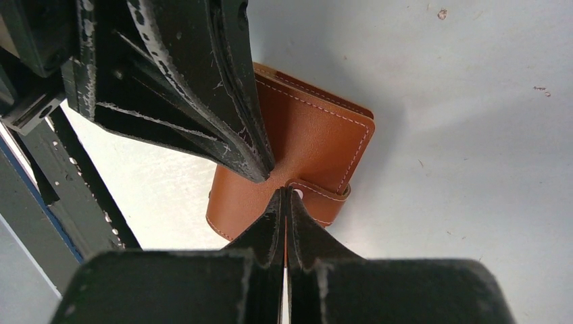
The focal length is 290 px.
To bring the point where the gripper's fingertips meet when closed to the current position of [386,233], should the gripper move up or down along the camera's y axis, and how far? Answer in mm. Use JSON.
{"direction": "down", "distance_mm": 29}

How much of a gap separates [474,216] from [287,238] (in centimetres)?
13.3

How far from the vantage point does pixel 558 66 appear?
128 mm

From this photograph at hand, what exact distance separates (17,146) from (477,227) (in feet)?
1.118

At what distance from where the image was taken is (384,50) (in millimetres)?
143

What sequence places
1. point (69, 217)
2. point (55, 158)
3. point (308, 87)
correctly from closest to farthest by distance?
point (308, 87) → point (55, 158) → point (69, 217)

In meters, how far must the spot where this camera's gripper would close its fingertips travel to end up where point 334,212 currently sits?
0.028

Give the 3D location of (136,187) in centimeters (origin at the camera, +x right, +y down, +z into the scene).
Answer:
(-11.7, 1.9, 22.2)

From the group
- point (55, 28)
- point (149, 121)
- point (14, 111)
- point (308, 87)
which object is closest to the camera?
point (55, 28)

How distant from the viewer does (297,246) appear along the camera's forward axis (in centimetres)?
7.8

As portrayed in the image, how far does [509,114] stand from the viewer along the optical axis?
140 mm

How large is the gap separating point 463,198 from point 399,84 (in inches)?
2.94

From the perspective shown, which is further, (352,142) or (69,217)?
(69,217)

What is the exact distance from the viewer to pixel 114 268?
0.032 m

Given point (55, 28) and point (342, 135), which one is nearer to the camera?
point (55, 28)

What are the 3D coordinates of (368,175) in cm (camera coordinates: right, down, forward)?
(4.7, 0.8, 17.1)

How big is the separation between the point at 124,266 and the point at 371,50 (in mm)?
144

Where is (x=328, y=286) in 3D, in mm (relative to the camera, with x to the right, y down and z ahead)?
(4, 13, 31)

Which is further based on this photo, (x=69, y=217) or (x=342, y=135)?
(x=69, y=217)

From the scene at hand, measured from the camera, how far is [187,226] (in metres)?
0.225

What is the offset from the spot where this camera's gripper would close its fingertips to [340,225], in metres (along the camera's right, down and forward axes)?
(0.035, 0.025, 0.040)

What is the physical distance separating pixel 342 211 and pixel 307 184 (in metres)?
0.047

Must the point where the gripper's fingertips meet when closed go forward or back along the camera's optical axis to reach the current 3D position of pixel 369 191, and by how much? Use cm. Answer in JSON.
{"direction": "forward", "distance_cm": 2.6}

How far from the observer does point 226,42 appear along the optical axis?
90mm

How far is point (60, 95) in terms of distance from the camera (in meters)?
0.103

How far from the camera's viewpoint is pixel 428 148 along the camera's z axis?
6.16 inches

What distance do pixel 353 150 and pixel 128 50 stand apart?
9.9cm
